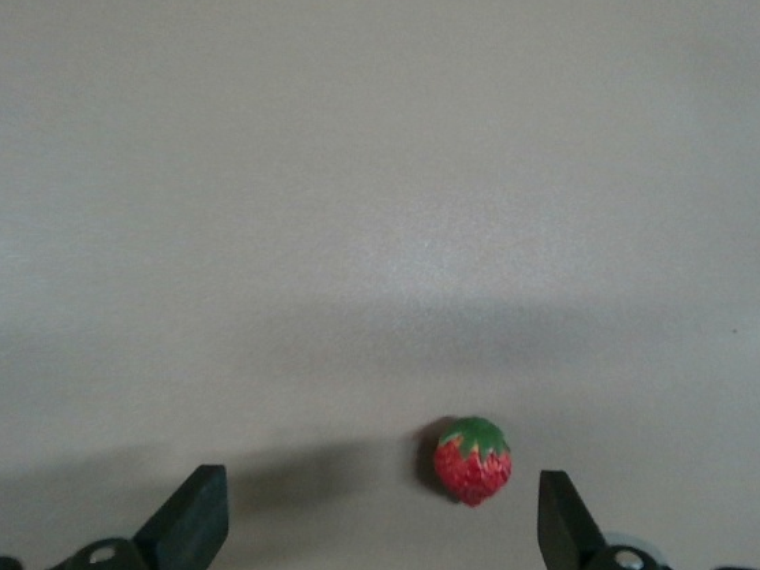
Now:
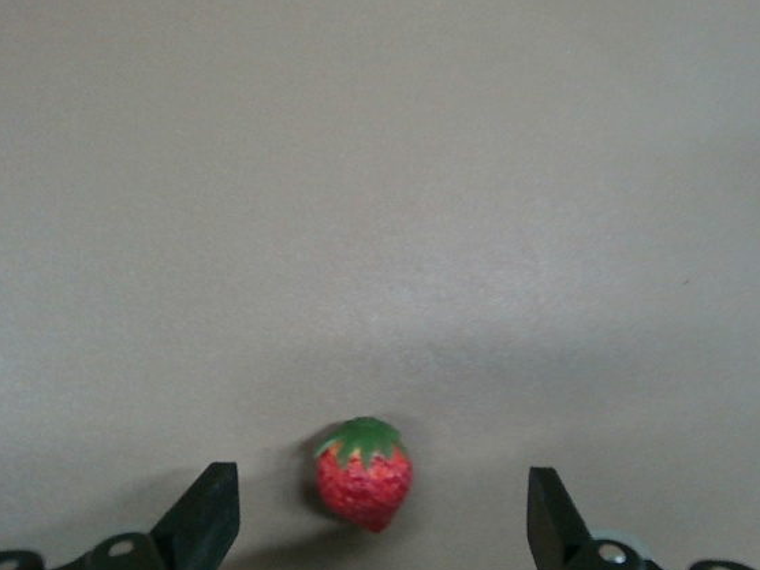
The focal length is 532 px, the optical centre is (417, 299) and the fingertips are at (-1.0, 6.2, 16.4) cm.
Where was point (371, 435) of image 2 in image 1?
[486, 435]
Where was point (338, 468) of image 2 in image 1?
[459, 457]
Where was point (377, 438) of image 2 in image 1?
[491, 437]
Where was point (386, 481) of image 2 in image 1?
[495, 473]
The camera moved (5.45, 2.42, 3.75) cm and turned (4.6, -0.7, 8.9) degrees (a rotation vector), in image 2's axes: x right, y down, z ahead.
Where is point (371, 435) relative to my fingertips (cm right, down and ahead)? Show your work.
Same point in image 1: (486, 435)
Lens distortion: small
Corrected for the turn = (486, 435) rotated by (-4.6, 0.7, -8.9) degrees = (518, 468)
Parallax in x = 518 - 371 = 147 px
Pixels from centre = 518 - 417 = 101 px
Depth = (focal length * move right - pixels from centre * move ahead) / parallax = (532 * 5.45 - 101 * 3.75) / 147 = (2899.4 - 378.75) / 147 = 2520.65 / 147 = 17.1 cm
Right of the camera = (x - centre x) * depth / focal length = (371 - 417) * 17.1 / 532 = -1.5 cm
Down from the camera = (y - centre y) * depth / focal length = (435 - 299) * 17.1 / 532 = 4.4 cm
Offset = (right, down, depth) - fingertips = (-1.5, 4.4, 17.1) - (-1.0, 6.2, 16.4) = (-0.5, -1.8, 0.7) cm
Between the fingers? maybe
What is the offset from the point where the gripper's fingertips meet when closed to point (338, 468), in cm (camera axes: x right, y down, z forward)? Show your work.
Same point in image 1: (459, 457)
Lens distortion: small
Corrected for the turn = (459, 457) rotated by (-4.6, 0.7, -8.9) degrees = (495, 496)
Parallax in x = 495 - 338 = 157 px
Pixels from centre = 495 - 417 = 78 px
Depth = (focal length * move right - pixels from centre * move ahead) / parallax = (532 * 5.45 - 78 * 3.75) / 157 = (2899.4 - 292.5) / 157 = 2606.9 / 157 = 16.6 cm
Right of the camera = (x - centre x) * depth / focal length = (338 - 417) * 16.6 / 532 = -2.5 cm
Down from the camera = (y - centre y) * depth / focal length = (468 - 299) * 16.6 / 532 = 5.3 cm
Offset = (right, down, depth) - fingertips = (-2.5, 5.3, 16.6) - (-1.0, 6.2, 16.4) = (-1.5, -0.9, 0.2) cm
Between the fingers? yes
